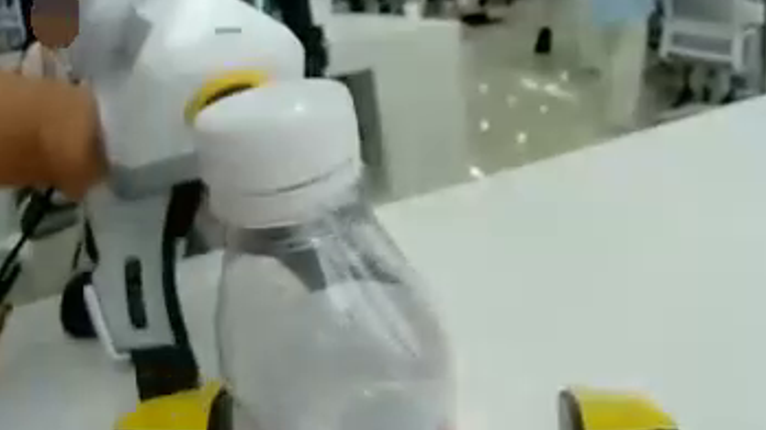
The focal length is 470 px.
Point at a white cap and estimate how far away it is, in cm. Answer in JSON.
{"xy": [277, 145], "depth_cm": 8.0}
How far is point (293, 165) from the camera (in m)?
0.082
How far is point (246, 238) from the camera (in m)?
0.087
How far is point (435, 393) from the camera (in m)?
0.102
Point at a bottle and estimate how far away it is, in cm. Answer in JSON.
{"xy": [330, 338], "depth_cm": 8.9}
